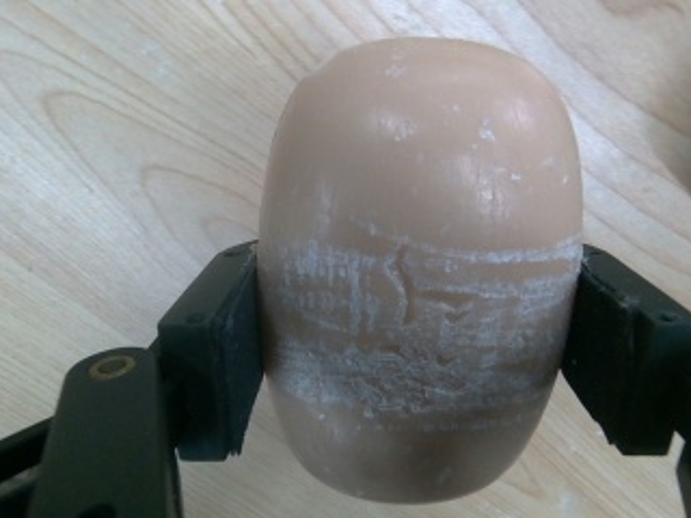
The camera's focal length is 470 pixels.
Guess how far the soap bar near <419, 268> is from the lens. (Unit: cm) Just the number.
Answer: 6.8
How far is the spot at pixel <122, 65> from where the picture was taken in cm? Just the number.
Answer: 12.6
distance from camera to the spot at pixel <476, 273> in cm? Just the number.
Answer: 6.8
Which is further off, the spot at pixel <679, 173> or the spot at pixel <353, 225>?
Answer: spot at pixel <679, 173>
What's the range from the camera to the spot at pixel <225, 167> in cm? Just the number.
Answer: 13.4
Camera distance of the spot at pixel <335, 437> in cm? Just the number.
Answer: 8.0
